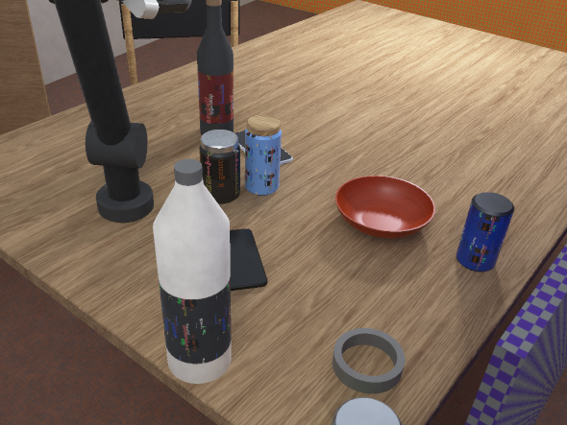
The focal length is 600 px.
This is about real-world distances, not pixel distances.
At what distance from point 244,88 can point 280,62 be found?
0.208 metres

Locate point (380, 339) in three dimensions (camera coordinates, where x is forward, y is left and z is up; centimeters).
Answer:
(84.3, -13.7, -18.0)

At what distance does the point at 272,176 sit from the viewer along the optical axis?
113.6 cm

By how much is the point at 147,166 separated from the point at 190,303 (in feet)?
1.944

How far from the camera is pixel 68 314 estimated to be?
198.5 cm

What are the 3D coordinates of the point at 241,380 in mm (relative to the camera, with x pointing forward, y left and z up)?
(795, 56, -226)

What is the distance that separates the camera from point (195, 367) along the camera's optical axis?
768mm

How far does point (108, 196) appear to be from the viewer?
3.528 feet

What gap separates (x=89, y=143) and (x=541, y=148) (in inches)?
38.68

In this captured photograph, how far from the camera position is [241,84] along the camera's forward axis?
5.199ft

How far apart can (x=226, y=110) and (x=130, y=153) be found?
0.357 m

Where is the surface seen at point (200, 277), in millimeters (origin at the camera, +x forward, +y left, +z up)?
(680, 95, -75)

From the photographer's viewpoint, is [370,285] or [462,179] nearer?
[370,285]

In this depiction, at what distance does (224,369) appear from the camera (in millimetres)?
800

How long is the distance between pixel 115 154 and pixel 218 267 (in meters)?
0.404

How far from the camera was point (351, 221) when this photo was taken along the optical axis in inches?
40.71

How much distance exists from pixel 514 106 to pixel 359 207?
666mm

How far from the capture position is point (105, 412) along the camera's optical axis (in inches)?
66.09

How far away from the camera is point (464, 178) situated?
1.246 m
